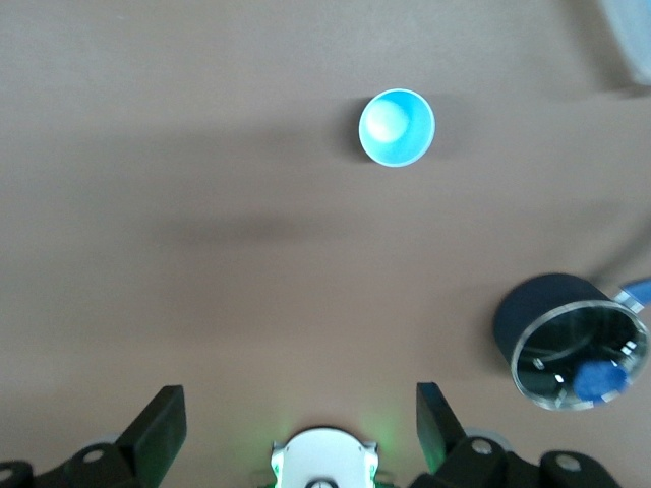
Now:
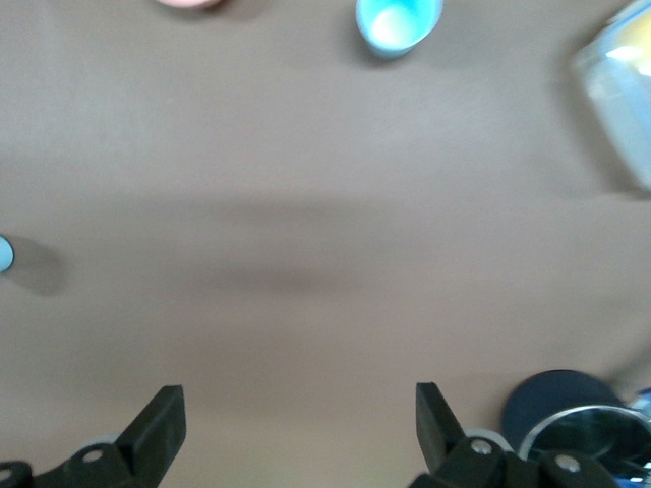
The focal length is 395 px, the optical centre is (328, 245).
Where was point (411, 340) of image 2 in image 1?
[406, 258]
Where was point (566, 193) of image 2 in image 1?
[560, 95]
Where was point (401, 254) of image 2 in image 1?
[392, 173]
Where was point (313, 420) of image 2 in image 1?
[315, 343]
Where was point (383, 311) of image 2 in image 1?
[377, 233]
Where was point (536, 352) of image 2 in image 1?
[526, 259]
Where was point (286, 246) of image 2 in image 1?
[272, 175]
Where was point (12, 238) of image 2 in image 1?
out of view
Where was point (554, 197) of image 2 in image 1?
[548, 101]
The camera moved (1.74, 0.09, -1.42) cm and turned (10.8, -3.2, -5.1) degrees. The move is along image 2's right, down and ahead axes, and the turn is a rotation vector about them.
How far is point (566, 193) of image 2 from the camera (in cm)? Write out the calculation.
In image 1: (560, 95)
Lens distortion: small
Corrected for the turn = (560, 95) rotated by (-10.8, 3.2, 5.1) degrees = (588, 193)
Parallax in x = 588 - 566 = 22 px
Pixels from centre = 588 - 328 = 260 px
Depth = (focal length * move right - pixels from centre * move ahead) / parallax = (395 * 1.74 - 260 * (-1.42)) / 22 = (687.3 - (-369.2)) / 22 = 1056.5 / 22 = 48.0 cm
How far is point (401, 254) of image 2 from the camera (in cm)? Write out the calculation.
In image 1: (392, 173)
Lens distortion: small
Corrected for the turn = (392, 173) rotated by (-10.8, 3.2, 5.1) degrees = (417, 255)
Parallax in x = 417 - 401 = 16 px
Pixels from centre = 417 - 328 = 89 px
Depth = (focal length * move right - pixels from centre * move ahead) / parallax = (395 * 1.74 - 89 * (-1.42)) / 16 = (687.3 - (-126.38)) / 16 = 813.68 / 16 = 50.9 cm
